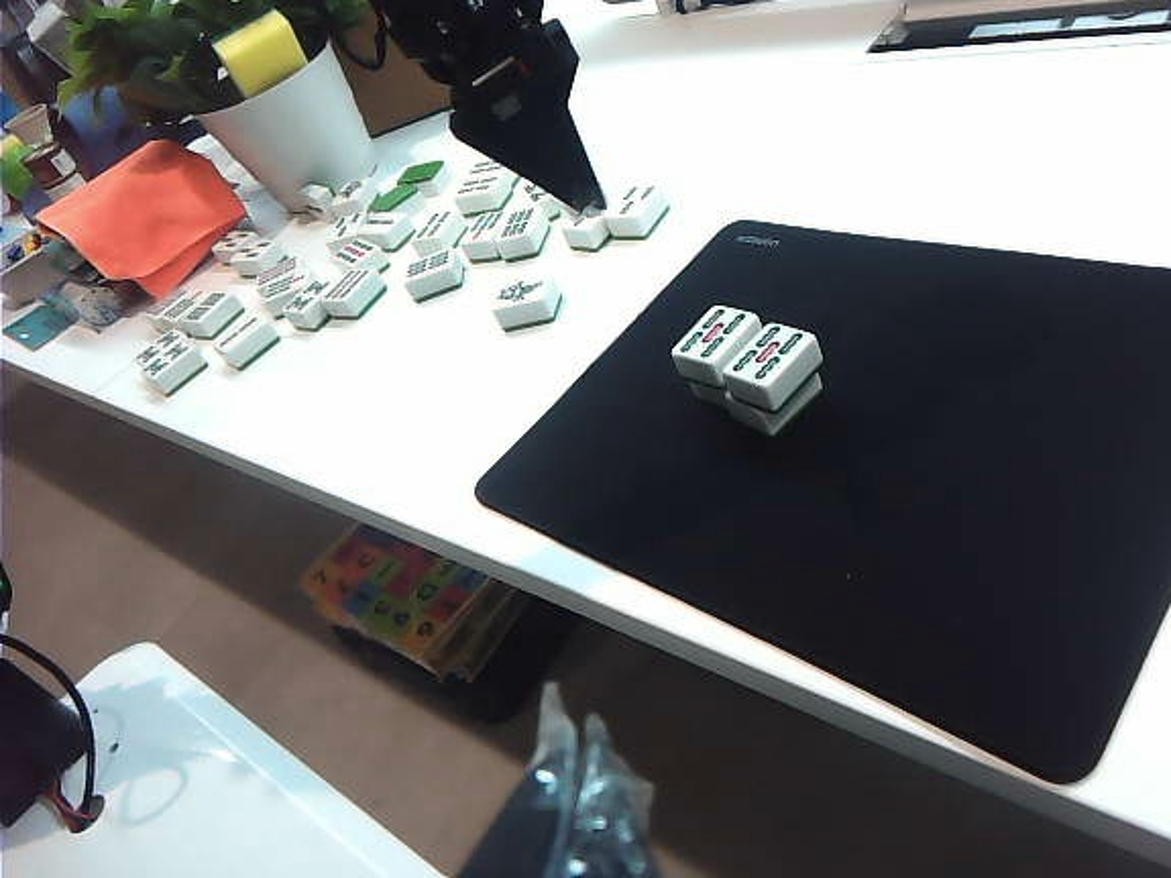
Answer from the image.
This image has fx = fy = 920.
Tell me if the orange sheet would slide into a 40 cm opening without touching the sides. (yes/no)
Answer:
Yes.
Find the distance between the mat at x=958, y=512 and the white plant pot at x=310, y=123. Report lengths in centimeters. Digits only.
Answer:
76.2
